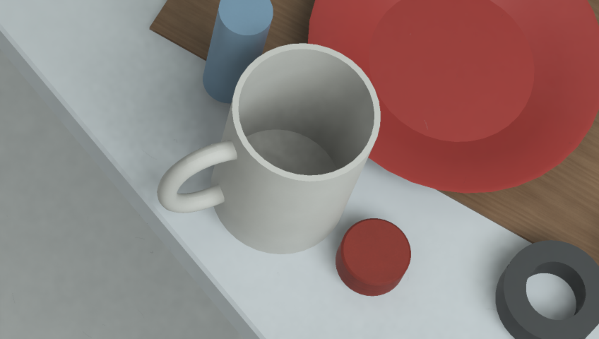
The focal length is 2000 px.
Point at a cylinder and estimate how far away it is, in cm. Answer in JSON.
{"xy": [373, 257], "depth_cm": 103.7}
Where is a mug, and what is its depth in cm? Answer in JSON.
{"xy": [294, 133], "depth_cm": 107.4}
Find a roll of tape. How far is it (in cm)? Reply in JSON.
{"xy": [561, 266], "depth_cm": 105.4}
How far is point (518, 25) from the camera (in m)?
1.114
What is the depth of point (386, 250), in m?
1.040
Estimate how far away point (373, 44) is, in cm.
109.8
